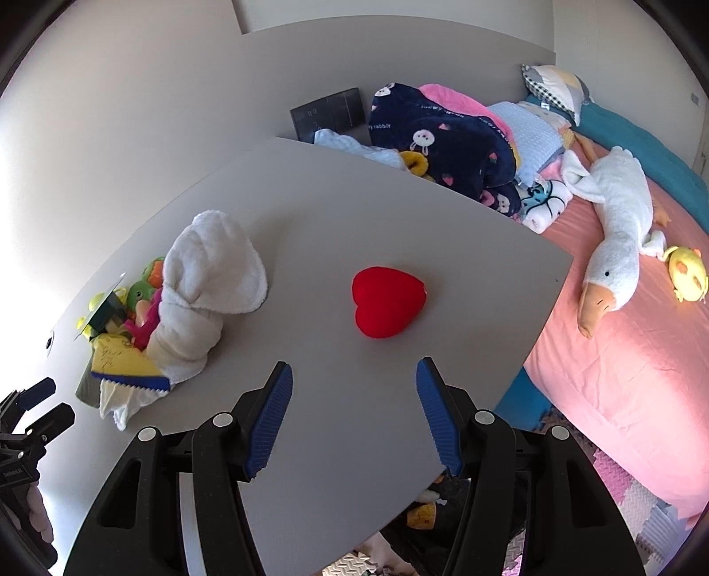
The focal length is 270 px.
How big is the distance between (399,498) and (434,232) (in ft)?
0.633

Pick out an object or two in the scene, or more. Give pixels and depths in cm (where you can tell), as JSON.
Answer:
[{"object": "pink sheet", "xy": [620, 354]}, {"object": "red heart cushion", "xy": [387, 301], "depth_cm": 15.9}, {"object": "plush goose", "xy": [615, 247]}, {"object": "black trash bag", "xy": [443, 501], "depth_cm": 59.6}, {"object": "yellow bag", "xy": [124, 363], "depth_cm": 10.8}, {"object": "rolled white towel", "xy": [208, 283], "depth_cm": 16.8}]

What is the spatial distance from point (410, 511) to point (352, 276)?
76.1 cm

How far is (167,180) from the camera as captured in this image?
333 mm

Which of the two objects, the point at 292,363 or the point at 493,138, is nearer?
the point at 292,363

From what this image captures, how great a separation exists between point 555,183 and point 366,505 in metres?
0.808

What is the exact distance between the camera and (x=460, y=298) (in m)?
0.175

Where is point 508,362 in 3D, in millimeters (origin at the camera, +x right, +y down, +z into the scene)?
(95, 40, 144)

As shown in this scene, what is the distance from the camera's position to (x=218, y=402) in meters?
0.158

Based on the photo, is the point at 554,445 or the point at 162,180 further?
the point at 162,180

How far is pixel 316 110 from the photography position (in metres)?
0.435

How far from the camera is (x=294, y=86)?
1.242ft

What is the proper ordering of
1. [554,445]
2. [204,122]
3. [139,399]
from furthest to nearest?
[204,122]
[139,399]
[554,445]

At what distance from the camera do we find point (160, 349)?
14.5 centimetres

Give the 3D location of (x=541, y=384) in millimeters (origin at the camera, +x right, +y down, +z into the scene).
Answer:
(571, 265, 657)

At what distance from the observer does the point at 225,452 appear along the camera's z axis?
60 mm

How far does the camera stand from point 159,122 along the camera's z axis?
0.265 meters

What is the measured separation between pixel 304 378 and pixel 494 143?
0.440 metres
